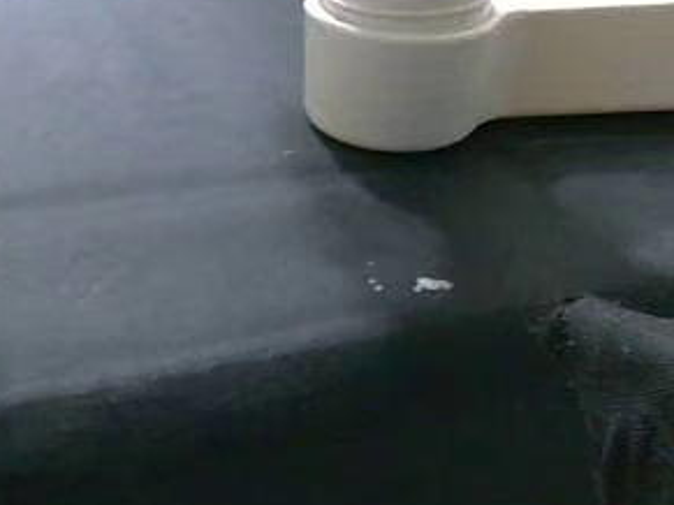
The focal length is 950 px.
### Out of the point at (316,283) and the point at (33,77), which is closer in? Use a full sentence.
Between the point at (316,283) and the point at (33,77), the one more in the foreground is the point at (316,283).

### Need depth of the point at (649,110) from the camera. Use a full sentence.
Measured from the camera, the point at (649,110) is 11.4 inches away.

### Compute the depth of the point at (355,448) in camera coordinates. Use a full sentence.
The distance between the lens and the point at (355,448) is 8.2 inches.

### What's the z-distance of the point at (647,47) from the camera? Use a full sentence.
From the viewpoint of this photo, the point at (647,47) is 10.8 inches away.

### Which sits closer to the camera, the point at (665,116) or the point at (135,362), in this frame? Use a full sentence.
Of the two, the point at (665,116) and the point at (135,362), the one nearest the camera is the point at (135,362).

### Measure the straight-line distance from the point at (316,283) to the point at (355,448). Use a full sentence.
The segment joining the point at (316,283) and the point at (355,448) has a length of 1.6 inches.

